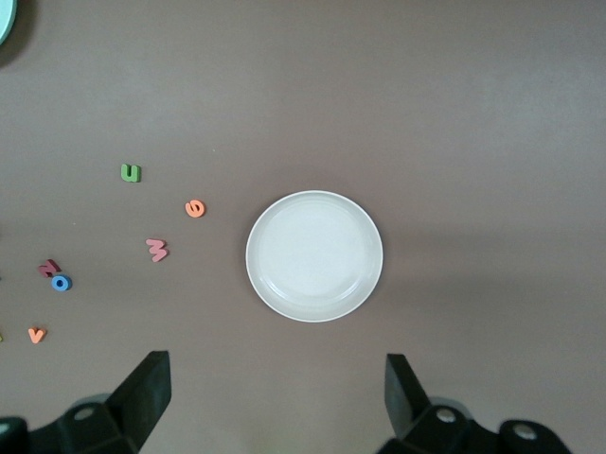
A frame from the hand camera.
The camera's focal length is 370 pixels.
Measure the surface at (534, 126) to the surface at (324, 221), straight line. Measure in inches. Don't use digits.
Thirteen inches
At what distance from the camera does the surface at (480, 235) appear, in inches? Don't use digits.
Twenty-two inches
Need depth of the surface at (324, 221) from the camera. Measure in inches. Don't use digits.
Twenty-one inches
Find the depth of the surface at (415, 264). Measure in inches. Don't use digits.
Twenty-two inches
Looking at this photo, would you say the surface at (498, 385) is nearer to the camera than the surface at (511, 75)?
No
